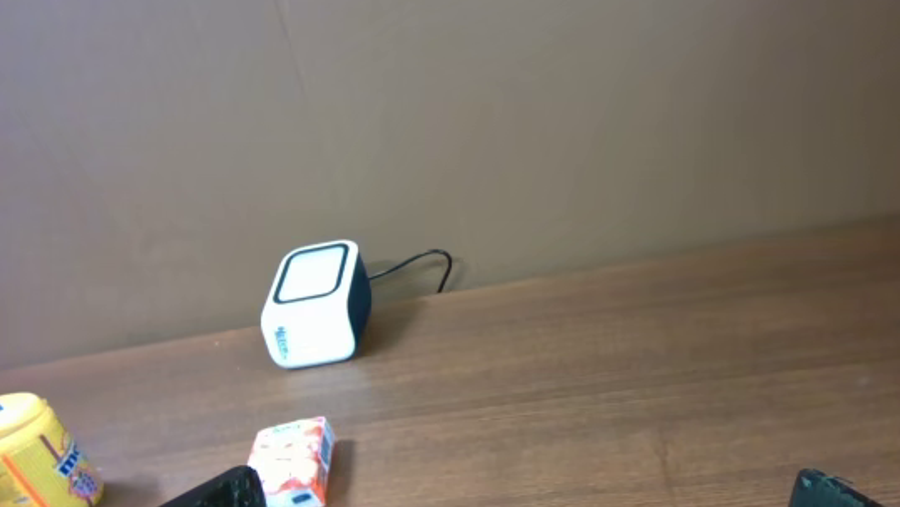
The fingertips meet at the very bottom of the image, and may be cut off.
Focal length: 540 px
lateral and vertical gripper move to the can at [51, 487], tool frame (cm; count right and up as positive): (-33, -21)
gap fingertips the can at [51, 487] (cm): 45
